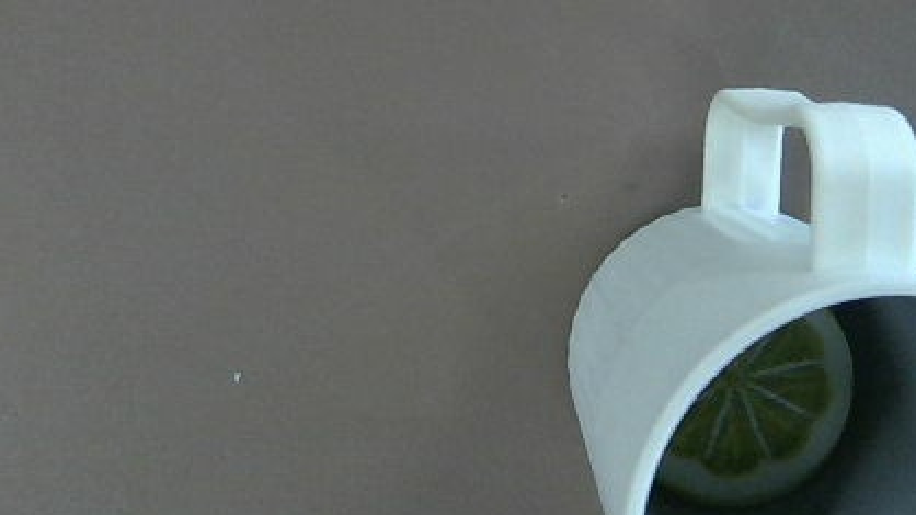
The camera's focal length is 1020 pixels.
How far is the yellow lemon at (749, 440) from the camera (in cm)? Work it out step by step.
True size ≈ 5.2 cm
Edge pixels: (687, 498), (849, 347)
Size in pixels = √((849 − 687)² + (498 − 347)²) = 221 px
Distance = focal length × true size ÷ size in pixels = 1020 × 5.2 ÷ 221 = 24.0 cm
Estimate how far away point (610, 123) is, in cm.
25.2
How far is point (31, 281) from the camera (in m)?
0.246
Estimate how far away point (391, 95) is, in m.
0.248
